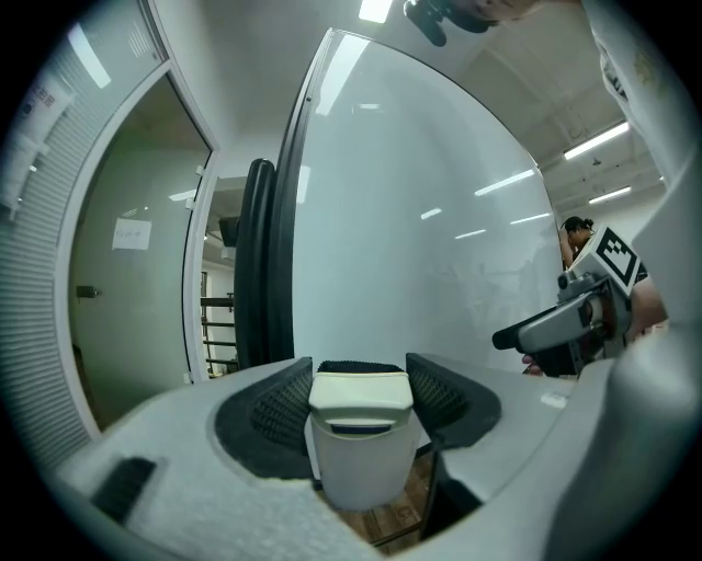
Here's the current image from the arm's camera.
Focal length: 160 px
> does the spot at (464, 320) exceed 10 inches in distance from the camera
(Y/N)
N
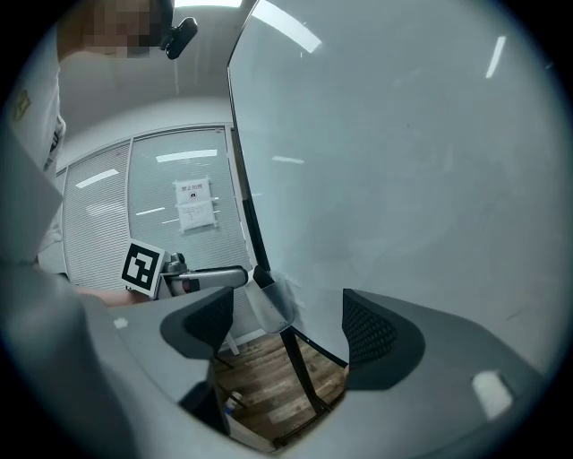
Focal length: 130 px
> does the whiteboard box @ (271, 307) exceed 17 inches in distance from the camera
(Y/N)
N
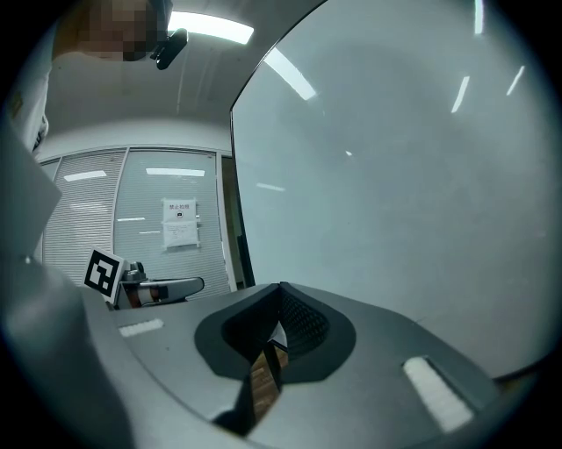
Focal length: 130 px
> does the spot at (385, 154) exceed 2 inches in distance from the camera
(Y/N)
Y
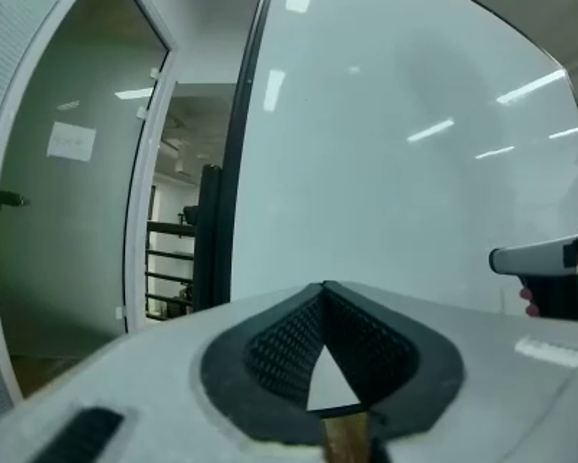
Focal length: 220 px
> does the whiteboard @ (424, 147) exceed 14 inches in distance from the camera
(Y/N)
N
